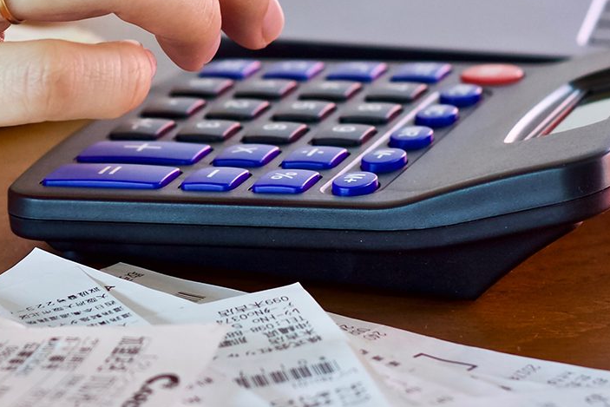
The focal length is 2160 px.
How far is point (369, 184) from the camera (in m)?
0.445
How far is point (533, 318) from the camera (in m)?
0.432
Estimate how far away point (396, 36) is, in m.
0.566
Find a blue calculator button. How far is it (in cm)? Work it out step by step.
Pixel: (111, 176)
Edge pixels: (42, 179), (178, 175)
Size in the image = √((178 − 42)² + (179 − 175)²) = 136 px
Physical size ≈ 2.9 cm
Distance = focal length × physical size / size in the image = 2160 × 2.9 / 136 = 46.1 cm
